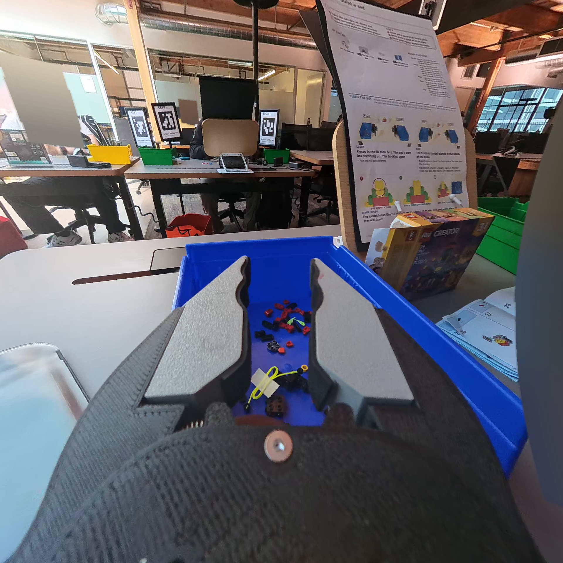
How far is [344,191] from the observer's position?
1.228 ft

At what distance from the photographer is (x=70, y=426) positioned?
20.7 cm

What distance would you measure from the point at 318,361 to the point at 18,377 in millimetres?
333

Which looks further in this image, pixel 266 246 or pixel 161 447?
pixel 266 246

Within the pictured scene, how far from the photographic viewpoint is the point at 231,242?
1.067 ft

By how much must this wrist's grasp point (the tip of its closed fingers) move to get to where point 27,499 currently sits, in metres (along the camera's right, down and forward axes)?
(-0.181, 0.170, 0.016)

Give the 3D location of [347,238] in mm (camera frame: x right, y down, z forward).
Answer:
(106, -70, 382)

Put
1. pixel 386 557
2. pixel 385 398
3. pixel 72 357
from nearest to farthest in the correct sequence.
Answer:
pixel 386 557 → pixel 385 398 → pixel 72 357

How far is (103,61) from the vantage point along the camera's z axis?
16.180 feet

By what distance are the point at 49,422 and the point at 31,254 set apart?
1.451ft

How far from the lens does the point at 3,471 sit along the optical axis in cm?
17.9

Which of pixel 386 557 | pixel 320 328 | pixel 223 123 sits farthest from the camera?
pixel 223 123

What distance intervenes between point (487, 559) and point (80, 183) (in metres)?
1.966

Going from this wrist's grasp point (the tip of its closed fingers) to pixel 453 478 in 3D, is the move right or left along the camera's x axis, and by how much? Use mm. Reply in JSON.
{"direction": "right", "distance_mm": 35}

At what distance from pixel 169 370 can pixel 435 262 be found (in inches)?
15.77

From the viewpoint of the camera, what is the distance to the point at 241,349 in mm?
76

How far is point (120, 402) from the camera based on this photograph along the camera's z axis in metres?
0.062

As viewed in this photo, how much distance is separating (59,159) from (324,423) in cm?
219.4

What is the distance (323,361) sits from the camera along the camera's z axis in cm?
7.2

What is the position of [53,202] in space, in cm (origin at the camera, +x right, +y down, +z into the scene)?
(-173.0, -59.7, 179.2)

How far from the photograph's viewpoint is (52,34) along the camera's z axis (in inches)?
179.52

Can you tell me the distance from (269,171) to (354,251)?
140.0 cm

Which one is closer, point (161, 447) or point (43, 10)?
point (161, 447)

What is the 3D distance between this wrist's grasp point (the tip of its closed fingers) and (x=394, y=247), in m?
0.221

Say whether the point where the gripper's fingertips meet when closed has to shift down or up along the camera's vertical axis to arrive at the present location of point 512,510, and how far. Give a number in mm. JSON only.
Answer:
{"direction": "down", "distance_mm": 58}

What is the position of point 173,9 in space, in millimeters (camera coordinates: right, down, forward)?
(-2249, -5670, 4929)

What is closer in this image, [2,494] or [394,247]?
[2,494]
